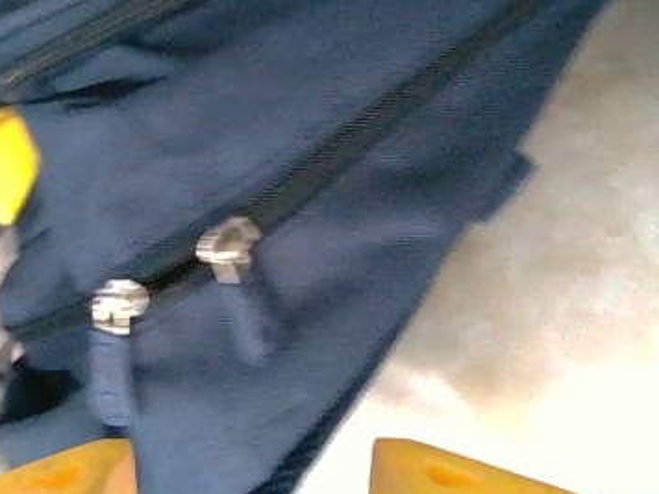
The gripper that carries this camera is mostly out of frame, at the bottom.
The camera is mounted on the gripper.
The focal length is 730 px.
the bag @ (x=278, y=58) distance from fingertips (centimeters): 11.3
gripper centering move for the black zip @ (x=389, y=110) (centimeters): right 3.5, up 1.3
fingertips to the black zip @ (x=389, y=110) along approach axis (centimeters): 10.5
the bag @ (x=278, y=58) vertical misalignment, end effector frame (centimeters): up 2.5
